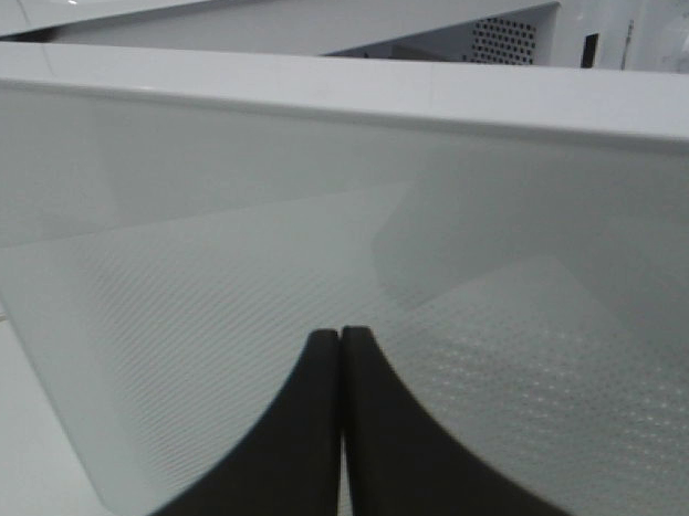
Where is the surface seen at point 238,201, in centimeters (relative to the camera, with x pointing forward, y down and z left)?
(13.9, -1.4, 2.7)

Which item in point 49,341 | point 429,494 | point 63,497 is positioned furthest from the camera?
point 63,497

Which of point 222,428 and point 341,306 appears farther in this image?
point 222,428

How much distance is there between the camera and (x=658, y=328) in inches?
4.32

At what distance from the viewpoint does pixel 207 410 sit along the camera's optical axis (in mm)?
201

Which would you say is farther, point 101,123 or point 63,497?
point 63,497

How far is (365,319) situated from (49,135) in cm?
10.4

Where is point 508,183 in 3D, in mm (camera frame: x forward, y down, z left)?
(107, -15, -32)

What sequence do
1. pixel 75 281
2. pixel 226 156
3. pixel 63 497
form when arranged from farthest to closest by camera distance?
pixel 63 497 > pixel 75 281 > pixel 226 156

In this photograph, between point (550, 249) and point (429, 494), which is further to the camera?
point (550, 249)

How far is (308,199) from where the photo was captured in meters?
0.129

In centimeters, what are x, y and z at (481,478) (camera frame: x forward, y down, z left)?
(6.7, 2.6, -1.6)

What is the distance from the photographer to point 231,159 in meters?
0.133

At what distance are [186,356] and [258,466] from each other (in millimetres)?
124

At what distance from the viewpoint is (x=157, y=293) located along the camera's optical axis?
17.5 centimetres

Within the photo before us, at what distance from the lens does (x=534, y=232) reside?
0.110m

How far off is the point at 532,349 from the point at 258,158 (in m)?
0.077

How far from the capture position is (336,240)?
0.434ft

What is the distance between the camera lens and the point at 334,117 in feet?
0.376

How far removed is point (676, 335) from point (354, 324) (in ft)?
0.235

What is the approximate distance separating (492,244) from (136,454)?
20.3 centimetres

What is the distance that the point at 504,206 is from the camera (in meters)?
0.109
